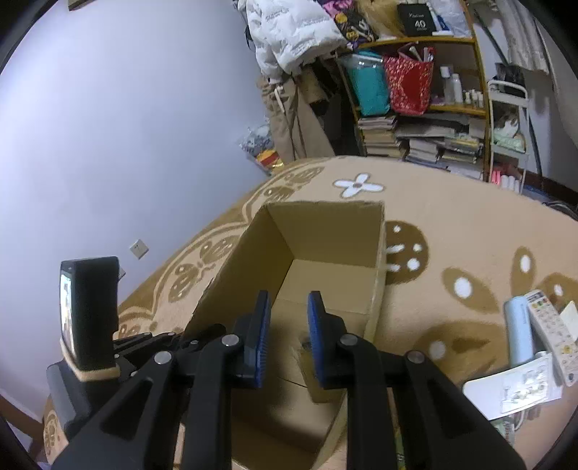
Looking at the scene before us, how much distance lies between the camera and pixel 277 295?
11.69 inches

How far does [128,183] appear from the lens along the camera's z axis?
917 millimetres

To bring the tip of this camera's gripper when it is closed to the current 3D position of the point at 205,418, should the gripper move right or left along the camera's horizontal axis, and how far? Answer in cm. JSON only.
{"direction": "left", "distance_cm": 2.2}

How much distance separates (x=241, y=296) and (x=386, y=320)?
16.6 cm

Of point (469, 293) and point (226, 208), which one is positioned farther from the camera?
point (226, 208)

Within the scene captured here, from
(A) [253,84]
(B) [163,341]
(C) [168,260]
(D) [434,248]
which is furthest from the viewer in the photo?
(A) [253,84]

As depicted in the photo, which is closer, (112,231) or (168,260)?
(168,260)

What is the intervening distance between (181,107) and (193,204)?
0.56 m

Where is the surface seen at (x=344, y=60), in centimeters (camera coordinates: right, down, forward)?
(25.6, -80.6, 73.1)

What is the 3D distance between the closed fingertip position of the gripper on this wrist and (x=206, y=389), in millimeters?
83

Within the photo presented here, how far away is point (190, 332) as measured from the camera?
17.7 cm

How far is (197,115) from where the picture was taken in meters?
1.02

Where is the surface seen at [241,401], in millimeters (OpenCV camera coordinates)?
(-53, 186, 205)

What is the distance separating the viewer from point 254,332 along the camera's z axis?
0.274 feet

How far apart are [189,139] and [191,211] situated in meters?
0.41

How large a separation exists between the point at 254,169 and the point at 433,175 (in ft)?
3.74

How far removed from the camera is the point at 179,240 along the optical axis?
1.20 metres

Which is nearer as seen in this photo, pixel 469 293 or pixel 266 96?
pixel 469 293

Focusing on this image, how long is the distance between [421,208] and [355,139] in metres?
0.94

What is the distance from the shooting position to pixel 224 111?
1103 mm

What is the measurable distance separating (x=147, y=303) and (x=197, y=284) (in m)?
0.15

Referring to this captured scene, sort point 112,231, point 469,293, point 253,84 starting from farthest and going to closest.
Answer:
point 253,84
point 112,231
point 469,293

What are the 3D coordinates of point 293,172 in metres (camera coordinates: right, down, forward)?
(0.016, -0.189, 0.602)

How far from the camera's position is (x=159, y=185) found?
1.03 metres

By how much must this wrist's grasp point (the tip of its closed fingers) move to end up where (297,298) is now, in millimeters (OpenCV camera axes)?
(11, 39, 154)

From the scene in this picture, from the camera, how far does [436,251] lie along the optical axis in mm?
251

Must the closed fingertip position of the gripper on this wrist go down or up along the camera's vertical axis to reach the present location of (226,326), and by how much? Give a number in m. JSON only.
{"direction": "down", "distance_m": 0.055}
